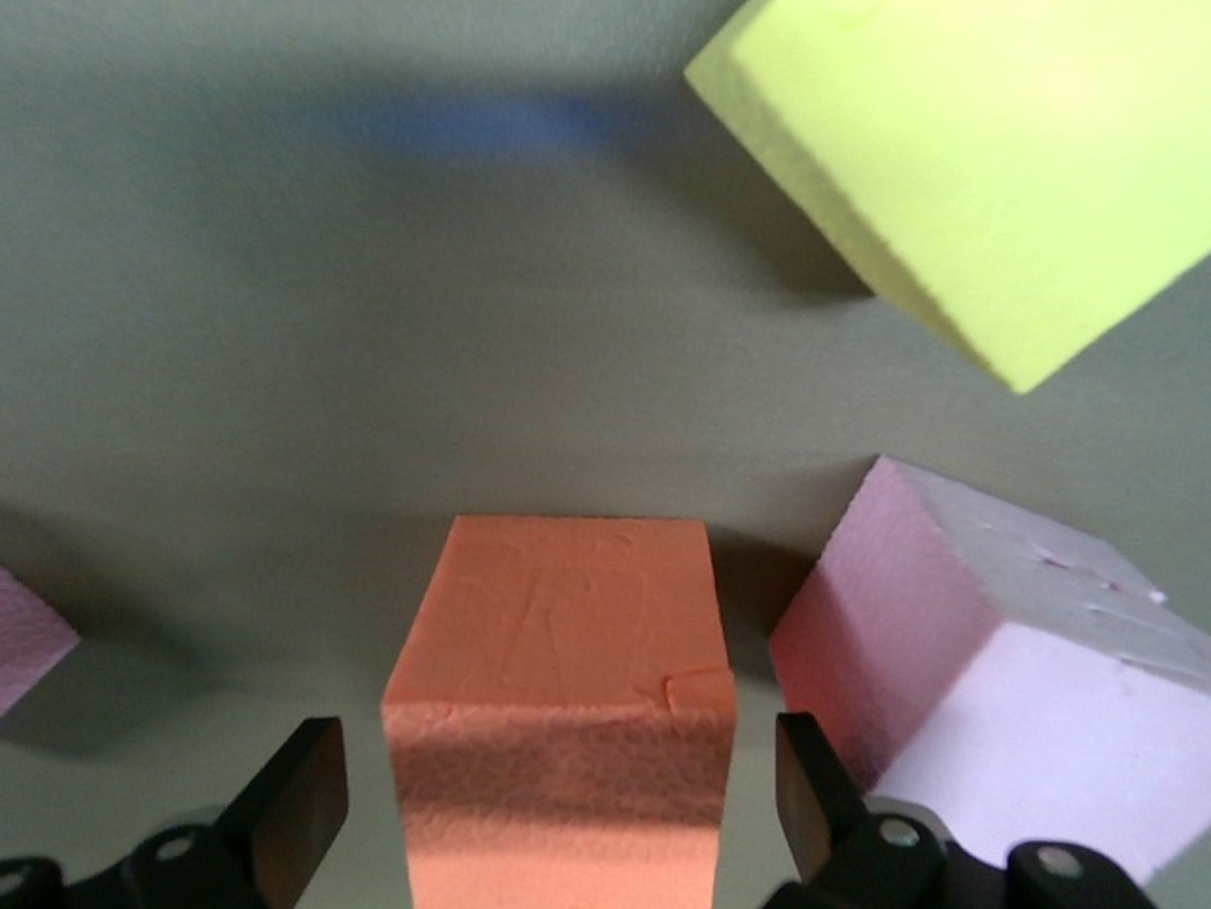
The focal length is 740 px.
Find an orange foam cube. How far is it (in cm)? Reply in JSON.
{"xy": [557, 712], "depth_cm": 12.0}
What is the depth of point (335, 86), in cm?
13.2
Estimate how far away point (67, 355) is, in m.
0.156
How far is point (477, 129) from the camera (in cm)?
13.6
